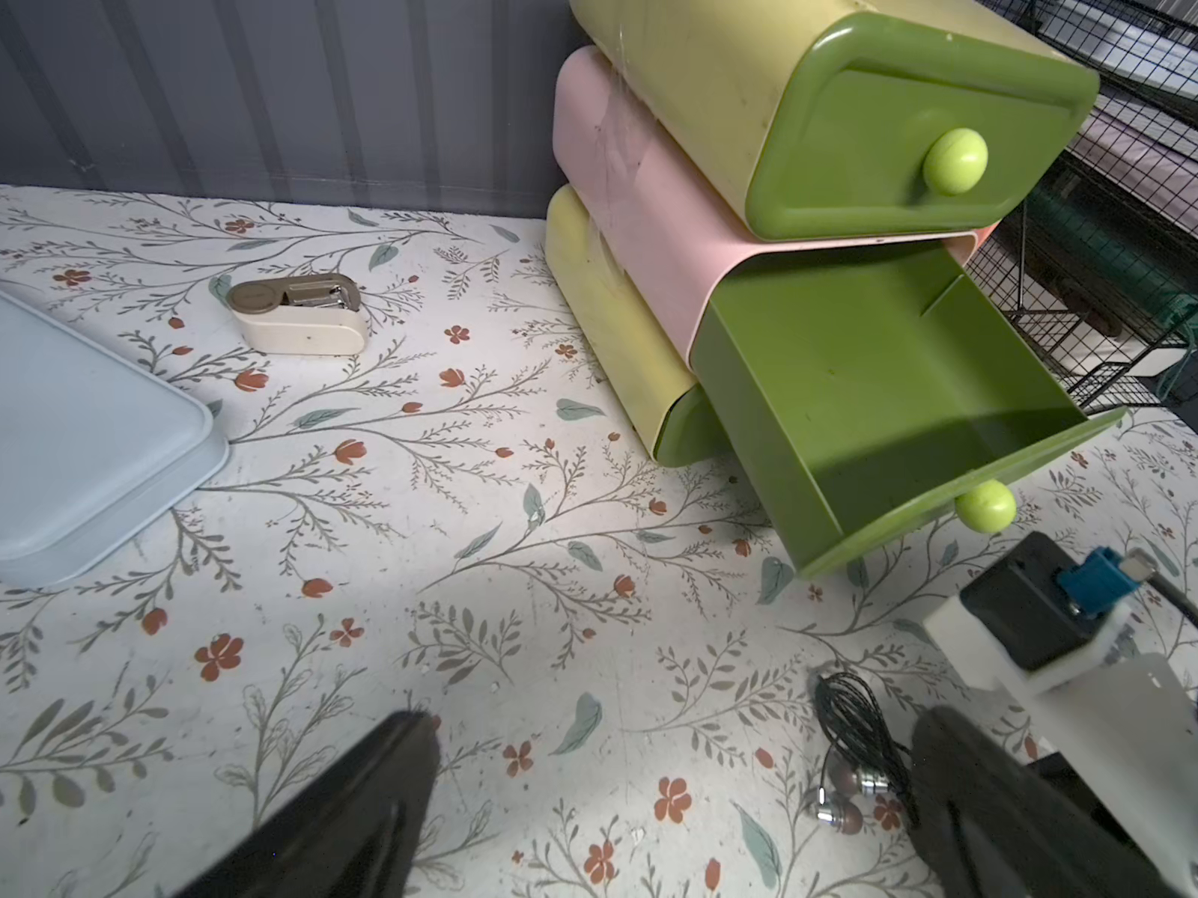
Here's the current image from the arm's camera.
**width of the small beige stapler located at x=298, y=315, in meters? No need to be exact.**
Around 0.05 m across.

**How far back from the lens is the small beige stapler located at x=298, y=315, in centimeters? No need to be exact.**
Close to 29 cm.

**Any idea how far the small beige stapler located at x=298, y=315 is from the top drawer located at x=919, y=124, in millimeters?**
It's about 331 mm.

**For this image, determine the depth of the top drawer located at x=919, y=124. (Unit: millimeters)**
Close to 201 mm.

